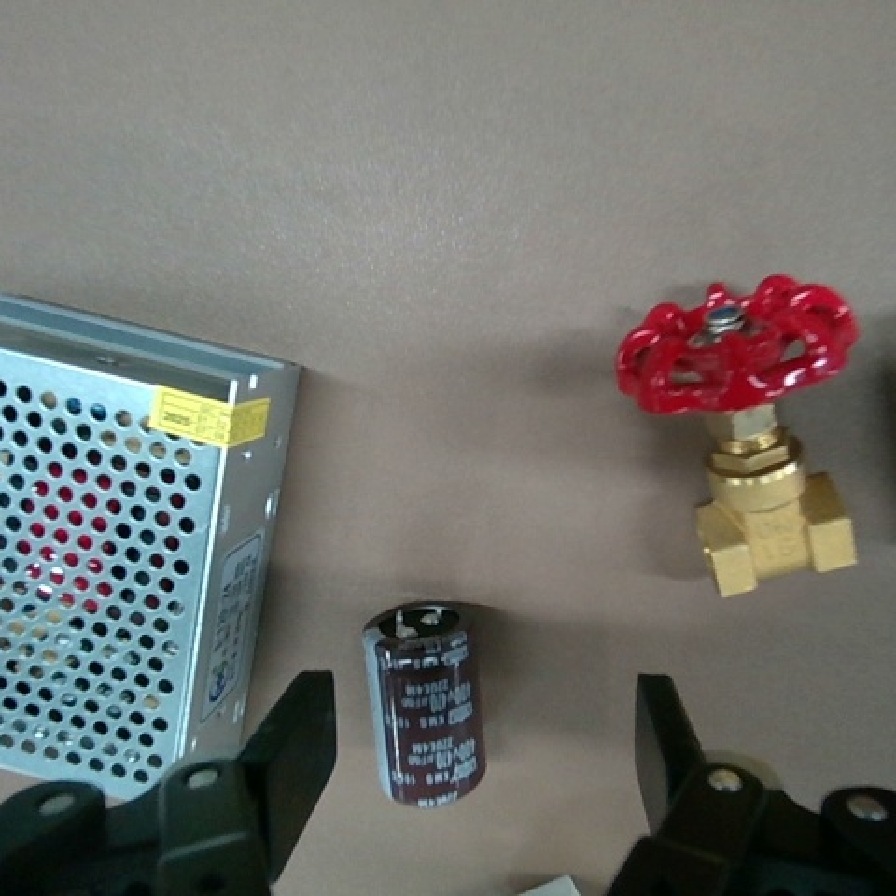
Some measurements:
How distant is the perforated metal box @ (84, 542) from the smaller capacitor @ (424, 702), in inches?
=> ~3.6 in.
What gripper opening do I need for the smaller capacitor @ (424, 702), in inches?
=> ~1.1 in.
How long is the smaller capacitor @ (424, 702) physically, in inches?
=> ~2.1 in.
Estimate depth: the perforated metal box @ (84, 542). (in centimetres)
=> ~17.5 cm.
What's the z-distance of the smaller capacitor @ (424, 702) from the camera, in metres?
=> ~0.185 m.
